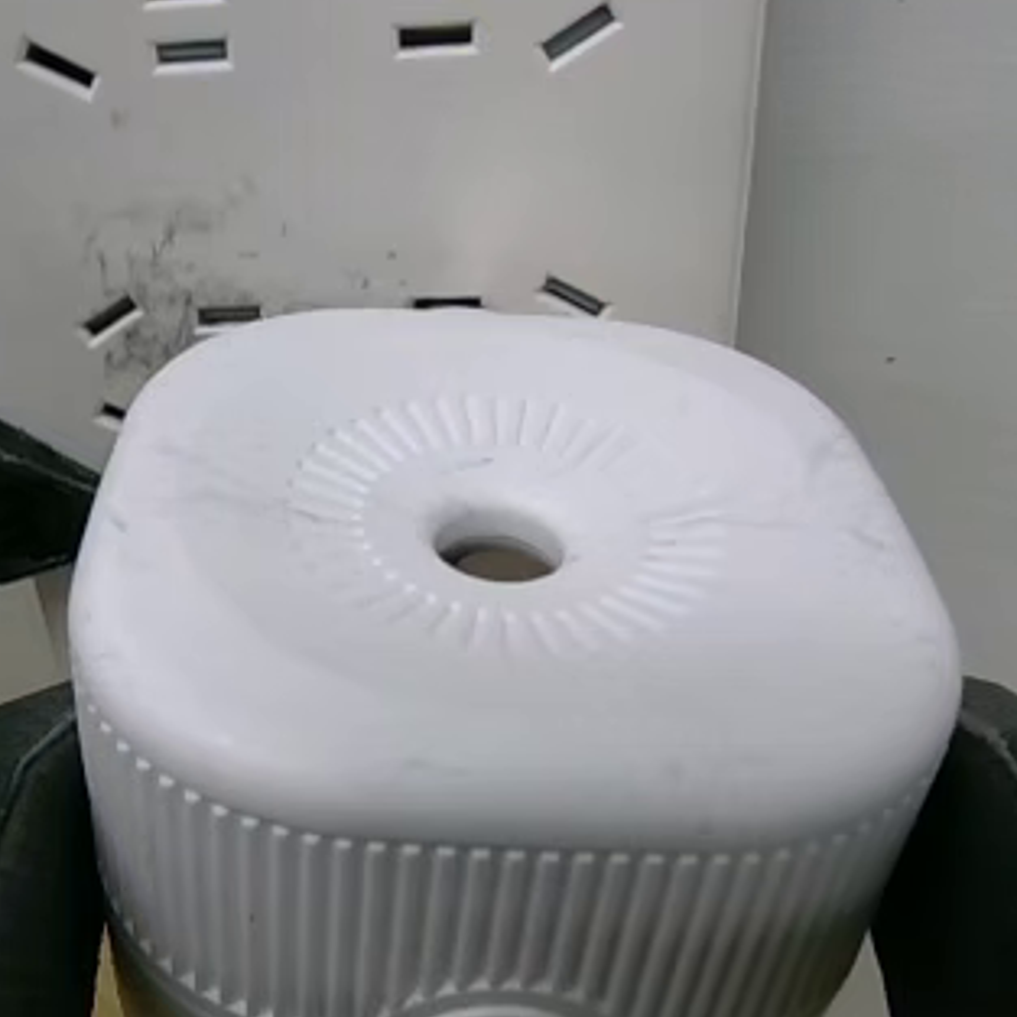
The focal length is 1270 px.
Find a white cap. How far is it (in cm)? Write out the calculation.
Location: (498, 869)
Edges: (82, 725), (935, 773)
Size in pixels = sqrt((935 - 82)^2 + (773 - 725)^2) = 854 px
Actual size: about 5.1 cm
Distance = focal length * actual size / size in pixels = 1270 * 5.1 / 854 = 7.6 cm
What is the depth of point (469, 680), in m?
0.073
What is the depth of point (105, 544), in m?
0.084
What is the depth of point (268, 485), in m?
0.090
